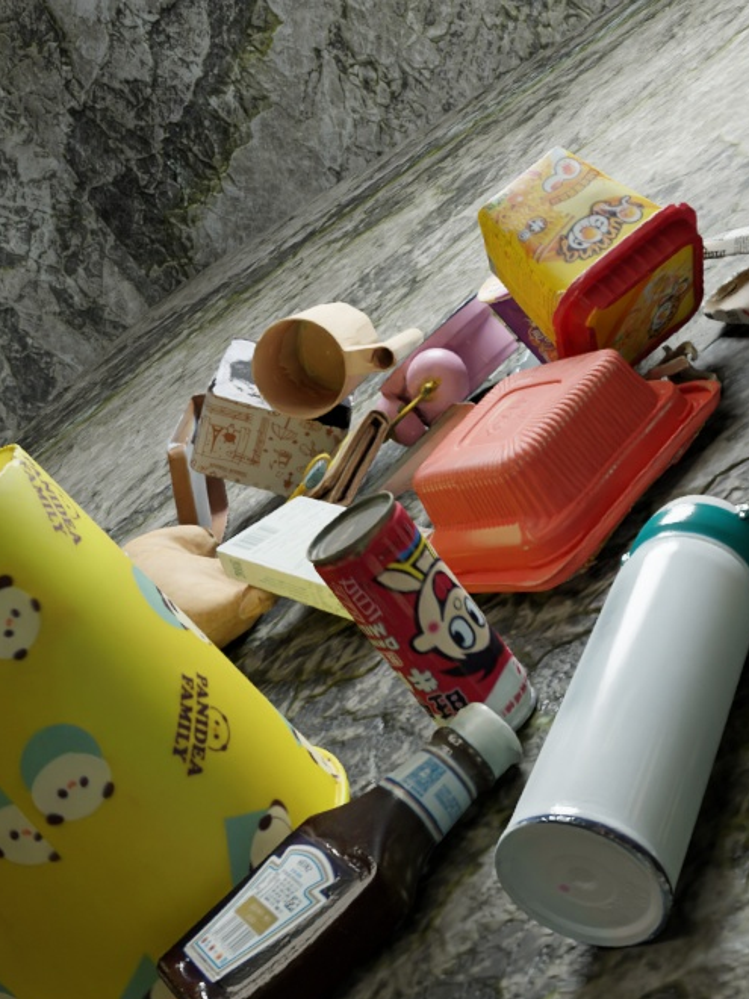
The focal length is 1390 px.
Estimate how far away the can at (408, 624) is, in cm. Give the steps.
Edge pixels: (349, 505), (520, 729)
Physical size ≈ 14.1 cm
Size in pixels = √((520 - 349)² + (729 - 505)²) = 282 px
Distance from the camera = focal length × physical size / size in pixels = 1390 × 14.1 / 282 = 69.5 cm
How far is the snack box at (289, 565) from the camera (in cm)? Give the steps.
Edge pixels: (218, 547), (349, 616)
Physical size ≈ 10.4 cm
Size in pixels = √((349 - 218)² + (616 - 547)²) = 148 px
Distance from the camera = focal length × physical size / size in pixels = 1390 × 10.4 / 148 = 97.7 cm
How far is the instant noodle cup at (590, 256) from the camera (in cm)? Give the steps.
Edge pixels: (486, 253), (703, 253)
Physical size ≈ 14.4 cm
Size in pixels = 703 - 486 = 217 px
Distance from the camera = focal length × physical size / size in pixels = 1390 × 14.4 / 217 = 92.2 cm
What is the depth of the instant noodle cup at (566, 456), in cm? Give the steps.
Edge pixels: (437, 551), (718, 383)
Physical size ≈ 20.3 cm
Size in pixels = √((718 - 437)² + (551 - 383)²) = 327 px
Distance from the camera = focal length × physical size / size in pixels = 1390 × 20.3 / 327 = 86.3 cm
